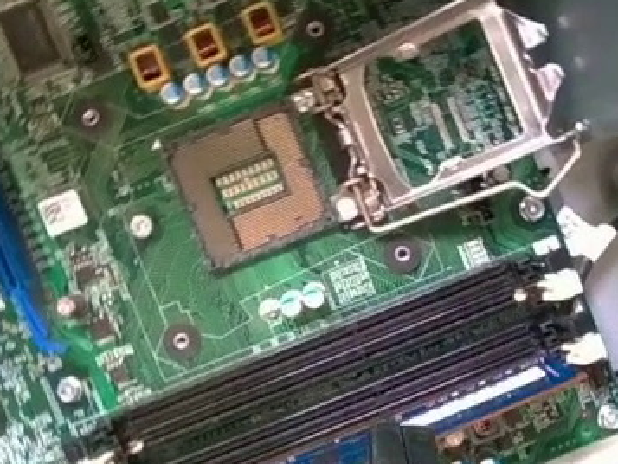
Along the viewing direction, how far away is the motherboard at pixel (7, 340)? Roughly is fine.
221 millimetres
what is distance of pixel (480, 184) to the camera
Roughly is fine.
208 millimetres
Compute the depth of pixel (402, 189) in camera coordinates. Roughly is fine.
204 millimetres
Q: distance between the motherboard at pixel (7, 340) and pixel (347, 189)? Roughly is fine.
117 millimetres
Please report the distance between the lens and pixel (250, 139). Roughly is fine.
213 millimetres
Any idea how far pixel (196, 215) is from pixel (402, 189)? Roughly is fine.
64 millimetres
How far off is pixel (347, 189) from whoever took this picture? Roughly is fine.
213 millimetres
